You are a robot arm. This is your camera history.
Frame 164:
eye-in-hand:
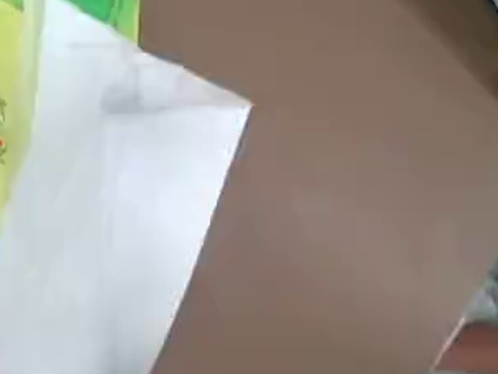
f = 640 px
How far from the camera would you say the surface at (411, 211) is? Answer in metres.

About 0.479 m.

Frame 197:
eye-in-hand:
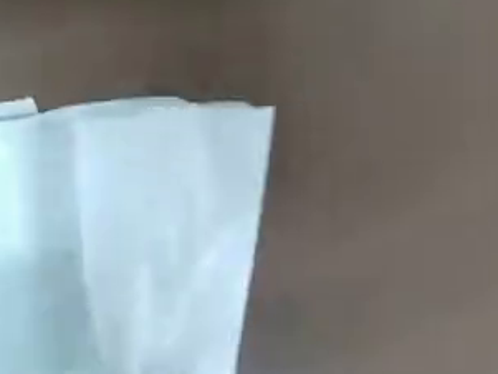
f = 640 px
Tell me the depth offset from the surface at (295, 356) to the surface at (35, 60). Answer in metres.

I'd say -0.049 m.

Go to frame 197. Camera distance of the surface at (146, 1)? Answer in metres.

Maybe 0.142 m.

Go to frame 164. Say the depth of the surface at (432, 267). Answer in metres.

Roughly 0.514 m.

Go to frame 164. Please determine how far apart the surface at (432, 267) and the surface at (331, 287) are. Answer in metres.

0.102 m

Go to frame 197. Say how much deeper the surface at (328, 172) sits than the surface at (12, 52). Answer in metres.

Approximately 0.027 m.

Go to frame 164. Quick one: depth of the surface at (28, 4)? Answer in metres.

Looks like 0.222 m.

